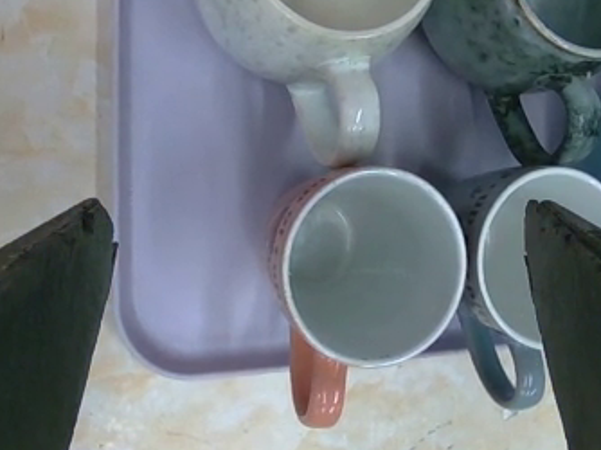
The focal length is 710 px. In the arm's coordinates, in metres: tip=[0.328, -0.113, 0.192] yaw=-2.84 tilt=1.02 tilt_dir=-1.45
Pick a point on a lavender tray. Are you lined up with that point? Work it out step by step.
Lavender tray: at (180, 164)
Going straight down, the gripper lands at: (219, 217)
Gap right in the picture ~ -0.018 m
Gap up in the picture ~ 0.023 m
Picture right, in the arm's axes = (cos(yaw), sin(yaw)) = (cos(-2.84), sin(-2.84)) = (-0.955, -0.297)
Picture up, in the arm's axes = (-sin(yaw), cos(yaw)) = (0.297, -0.955)
Move = gap right * picture right + gap up * picture up = -0.018 * (-0.955, -0.297) + 0.023 * (0.297, -0.955) = (0.024, -0.017) m
New position = tip + move = (0.328, -0.113) + (0.024, -0.017) = (0.352, -0.130) m
Length of the move = sqrt(0.024**2 + (-0.017)**2) = 0.029 m
Lined up (within 0.02 m)? 0.029 >= 0.02, so no
